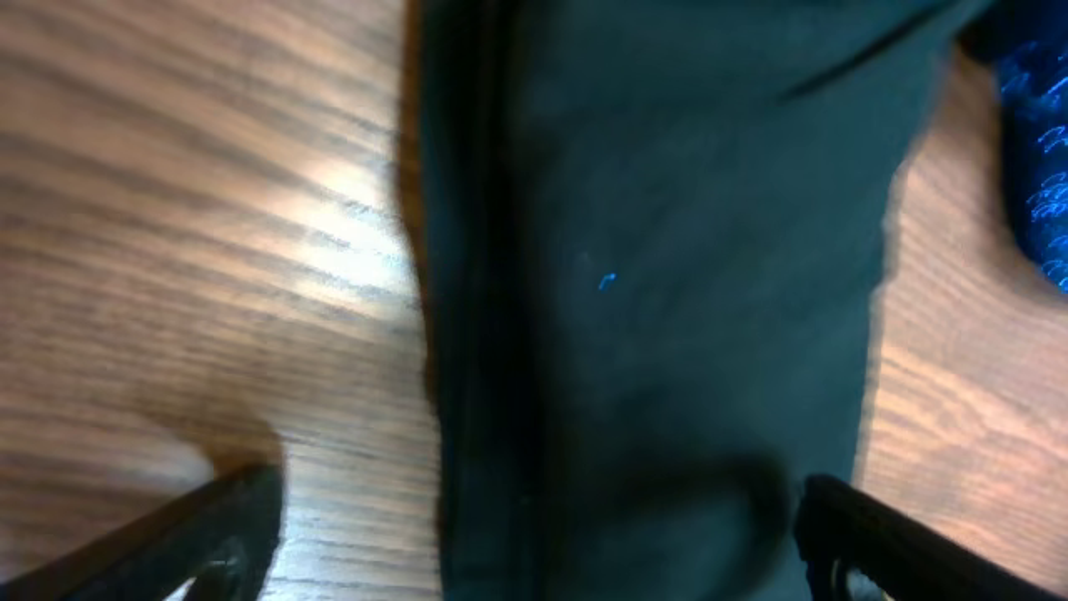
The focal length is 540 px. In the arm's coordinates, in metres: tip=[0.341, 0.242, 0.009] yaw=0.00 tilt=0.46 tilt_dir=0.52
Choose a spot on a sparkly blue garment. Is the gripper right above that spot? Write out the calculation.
Sparkly blue garment: pixel (1032, 72)
Spot straight below the gripper: (500, 452)
Gap right in the image: about 0.147 m
Gap up in the image: about 0.083 m
Image right, in the arm's axes = (cos(yaw), sin(yaw)) = (cos(0.00), sin(0.00)) = (1.000, 0.000)
Image up, in the arm's axes = (-sin(yaw), cos(yaw)) = (0.000, 1.000)
Move = gap right * image right + gap up * image up = 0.147 * (1.000, 0.000) + 0.083 * (0.000, 1.000) = (0.147, 0.083) m
Target = tip + move = (0.341, 0.242) + (0.147, 0.083) = (0.488, 0.325) m
Distance to move = sqrt(0.147^2 + 0.083^2) = 0.169 m
Lined up (within 0.02 m)? 0.169 >= 0.02, so no
